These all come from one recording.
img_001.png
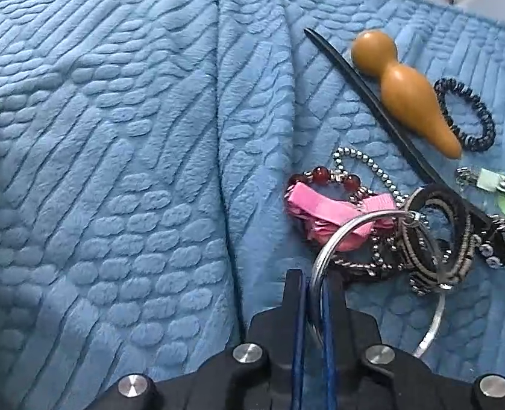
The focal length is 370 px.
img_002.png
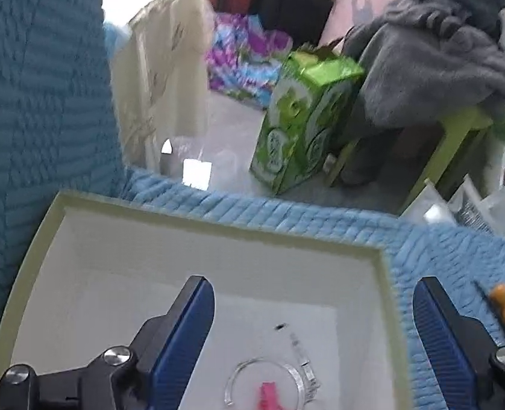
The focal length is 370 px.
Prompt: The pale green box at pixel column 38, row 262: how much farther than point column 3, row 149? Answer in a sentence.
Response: The pale green box at pixel column 38, row 262 sits 3.7 centimetres further back.

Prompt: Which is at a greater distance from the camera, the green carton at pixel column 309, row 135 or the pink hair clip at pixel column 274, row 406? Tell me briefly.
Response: The green carton, I'd say.

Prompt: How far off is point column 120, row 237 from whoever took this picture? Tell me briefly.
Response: Depth: 27.7 centimetres.

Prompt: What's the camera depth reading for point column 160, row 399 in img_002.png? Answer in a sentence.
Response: The depth is 7.5 centimetres.

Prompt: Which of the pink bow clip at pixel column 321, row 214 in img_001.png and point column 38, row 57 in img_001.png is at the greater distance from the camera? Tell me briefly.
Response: Point column 38, row 57 in img_001.png, I'd say.

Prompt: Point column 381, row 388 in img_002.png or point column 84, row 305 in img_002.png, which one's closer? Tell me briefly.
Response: Point column 381, row 388 in img_002.png, I think.

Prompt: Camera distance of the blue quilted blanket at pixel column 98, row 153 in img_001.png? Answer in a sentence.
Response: The depth is 15.9 centimetres.

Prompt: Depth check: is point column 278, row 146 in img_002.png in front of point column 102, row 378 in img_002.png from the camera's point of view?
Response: No.

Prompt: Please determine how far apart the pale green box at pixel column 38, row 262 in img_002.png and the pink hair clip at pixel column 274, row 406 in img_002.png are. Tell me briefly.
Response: Around 20.8 centimetres, point to point.

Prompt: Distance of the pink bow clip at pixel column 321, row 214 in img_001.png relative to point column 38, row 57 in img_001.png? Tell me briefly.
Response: Straight line: 17.9 centimetres.

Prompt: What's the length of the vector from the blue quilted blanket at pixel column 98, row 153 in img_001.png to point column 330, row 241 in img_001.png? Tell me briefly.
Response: Around 10.8 centimetres.

